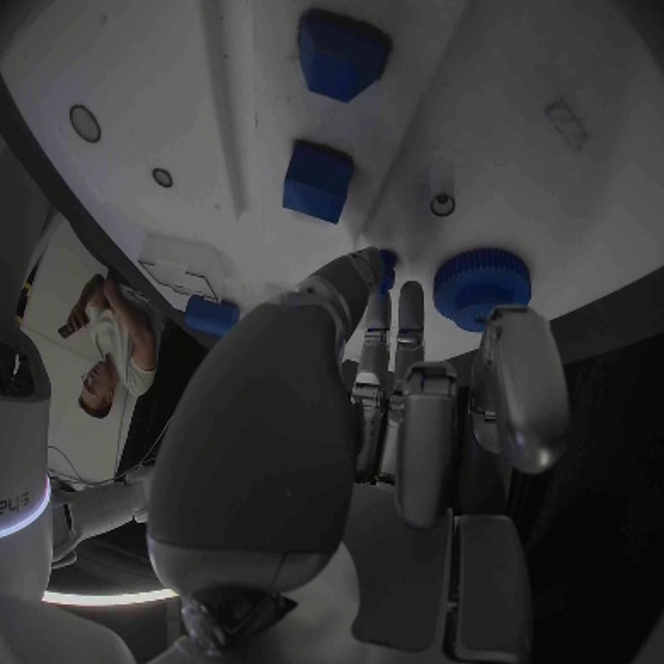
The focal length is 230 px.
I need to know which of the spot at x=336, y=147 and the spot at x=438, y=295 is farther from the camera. spot at x=438, y=295
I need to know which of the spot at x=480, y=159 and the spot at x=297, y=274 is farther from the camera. spot at x=297, y=274
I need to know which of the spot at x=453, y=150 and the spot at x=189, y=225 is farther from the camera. spot at x=189, y=225
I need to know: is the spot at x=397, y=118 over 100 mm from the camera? No.
